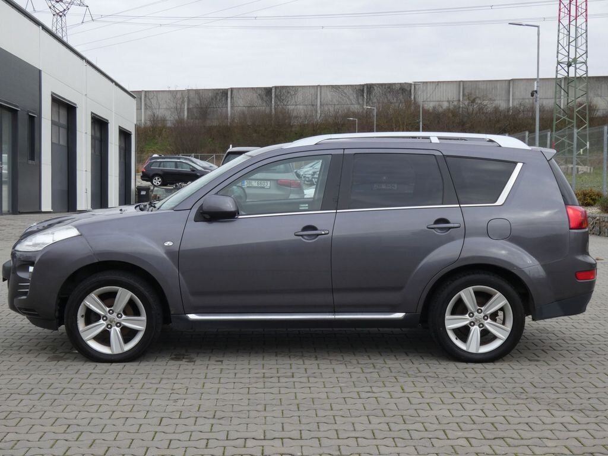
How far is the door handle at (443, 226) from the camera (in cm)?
671.5
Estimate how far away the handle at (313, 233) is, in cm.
671.5
